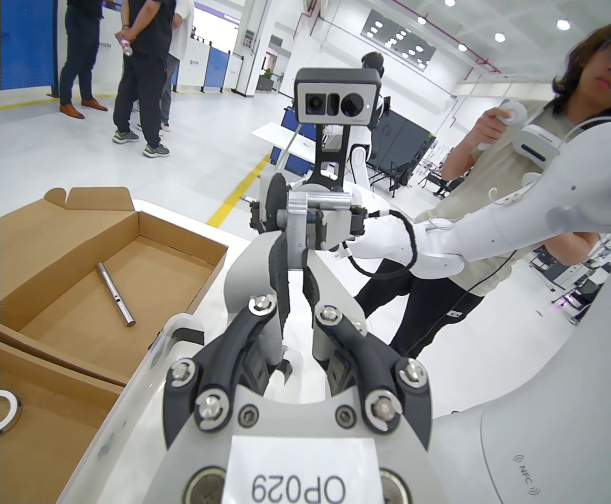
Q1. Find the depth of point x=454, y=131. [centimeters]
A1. Its depth is about 570 centimeters.

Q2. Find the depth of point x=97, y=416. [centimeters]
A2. Its depth is about 26 centimeters.

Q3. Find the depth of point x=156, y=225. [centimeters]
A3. Its depth is about 50 centimeters.

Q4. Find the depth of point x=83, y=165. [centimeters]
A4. Its depth is about 164 centimeters.

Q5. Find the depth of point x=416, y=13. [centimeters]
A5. Its depth is about 466 centimeters.

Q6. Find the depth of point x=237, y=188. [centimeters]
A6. Its depth is about 233 centimeters.

